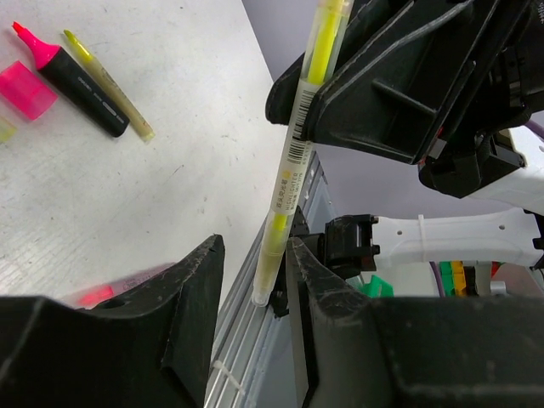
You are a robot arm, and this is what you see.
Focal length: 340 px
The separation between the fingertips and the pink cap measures 193 millimetres.
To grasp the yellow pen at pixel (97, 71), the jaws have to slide left.
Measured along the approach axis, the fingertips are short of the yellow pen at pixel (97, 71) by 177 millimetres.
